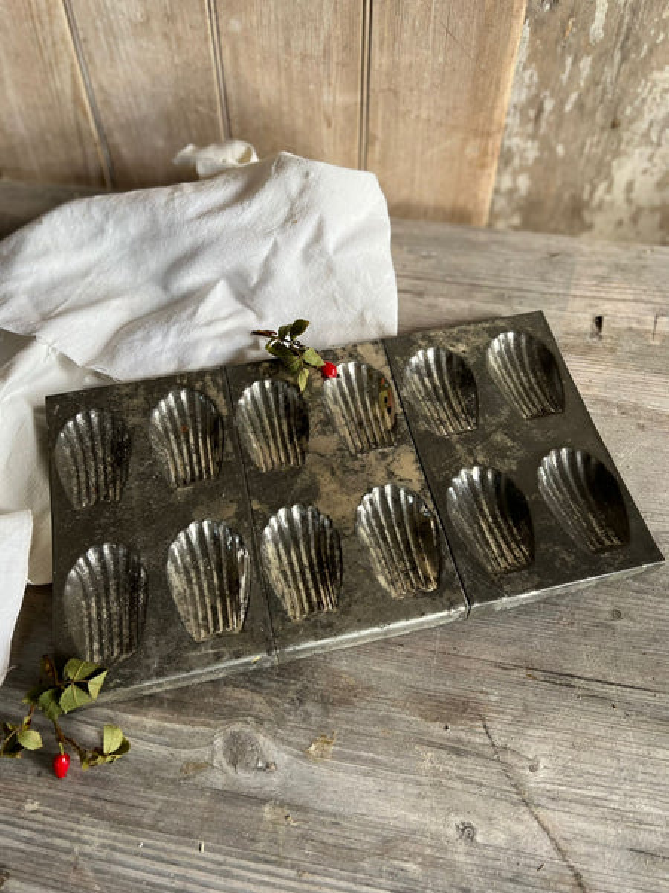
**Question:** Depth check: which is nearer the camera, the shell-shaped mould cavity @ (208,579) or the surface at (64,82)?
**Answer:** shell-shaped mould cavity @ (208,579)

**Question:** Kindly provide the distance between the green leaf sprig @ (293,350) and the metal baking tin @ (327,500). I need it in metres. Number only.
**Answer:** 0.110

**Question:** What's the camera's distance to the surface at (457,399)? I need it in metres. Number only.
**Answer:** 0.767

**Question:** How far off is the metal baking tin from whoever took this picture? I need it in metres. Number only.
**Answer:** 0.705

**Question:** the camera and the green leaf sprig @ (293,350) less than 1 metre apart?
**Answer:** yes

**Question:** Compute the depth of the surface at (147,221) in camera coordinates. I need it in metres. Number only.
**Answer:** 0.798

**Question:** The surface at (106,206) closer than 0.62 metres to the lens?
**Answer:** no

